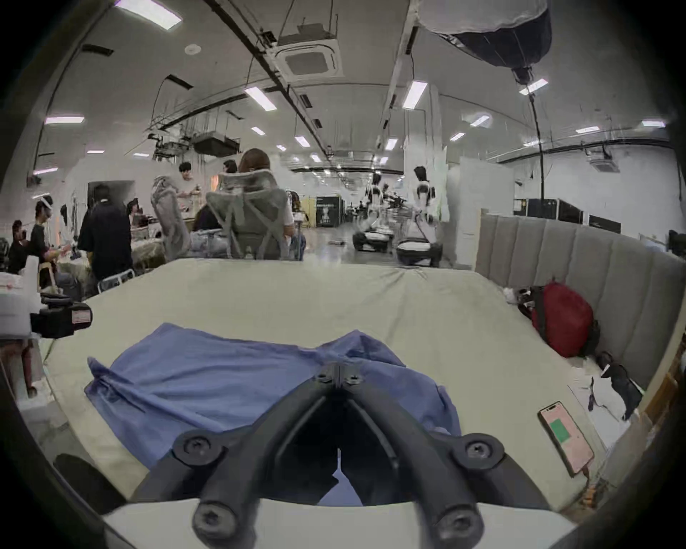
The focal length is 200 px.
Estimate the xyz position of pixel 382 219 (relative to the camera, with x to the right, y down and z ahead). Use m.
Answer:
(0.793, -1.108, 3.937)

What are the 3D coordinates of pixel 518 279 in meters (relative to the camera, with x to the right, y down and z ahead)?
(0.748, 0.019, 0.652)

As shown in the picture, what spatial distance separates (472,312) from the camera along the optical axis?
22.19 inches

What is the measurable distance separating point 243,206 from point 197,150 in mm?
6921

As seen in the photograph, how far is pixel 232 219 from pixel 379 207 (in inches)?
114.08

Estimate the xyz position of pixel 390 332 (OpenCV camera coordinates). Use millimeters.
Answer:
(117, 142, 481)

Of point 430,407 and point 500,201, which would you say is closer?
point 430,407

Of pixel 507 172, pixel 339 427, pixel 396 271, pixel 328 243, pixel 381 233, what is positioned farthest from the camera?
pixel 328 243

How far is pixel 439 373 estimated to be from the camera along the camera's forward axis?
1.103ft

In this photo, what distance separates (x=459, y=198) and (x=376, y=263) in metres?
1.672

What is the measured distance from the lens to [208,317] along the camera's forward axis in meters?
0.497

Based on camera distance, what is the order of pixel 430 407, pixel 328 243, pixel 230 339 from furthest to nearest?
pixel 328 243 → pixel 230 339 → pixel 430 407

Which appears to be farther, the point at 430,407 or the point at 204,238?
the point at 204,238

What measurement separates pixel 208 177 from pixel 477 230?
325.04 inches

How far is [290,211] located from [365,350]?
40.92 inches

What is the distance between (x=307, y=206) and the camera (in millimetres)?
6846

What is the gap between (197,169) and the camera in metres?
5.488

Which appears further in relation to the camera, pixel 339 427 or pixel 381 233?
pixel 381 233

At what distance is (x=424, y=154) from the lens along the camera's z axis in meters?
4.879

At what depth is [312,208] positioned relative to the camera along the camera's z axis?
685.1 cm

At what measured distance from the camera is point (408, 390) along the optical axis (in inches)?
10.72

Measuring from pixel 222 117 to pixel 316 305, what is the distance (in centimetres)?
811.4

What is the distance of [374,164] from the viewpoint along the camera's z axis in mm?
6839
